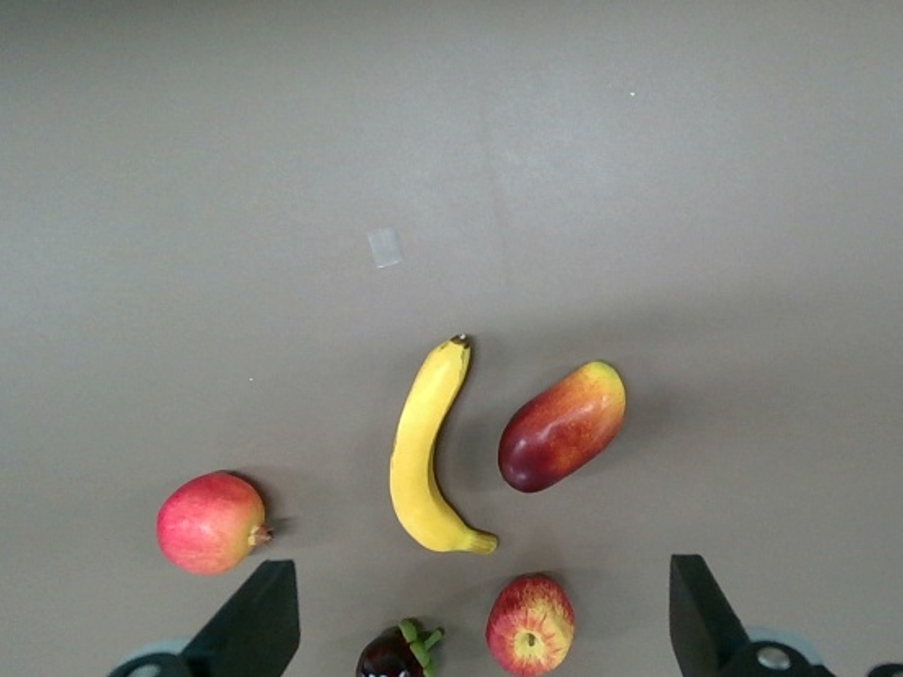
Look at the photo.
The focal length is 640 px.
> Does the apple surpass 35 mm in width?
yes
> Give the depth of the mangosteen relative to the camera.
527 mm
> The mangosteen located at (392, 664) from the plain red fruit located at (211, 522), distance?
190 mm
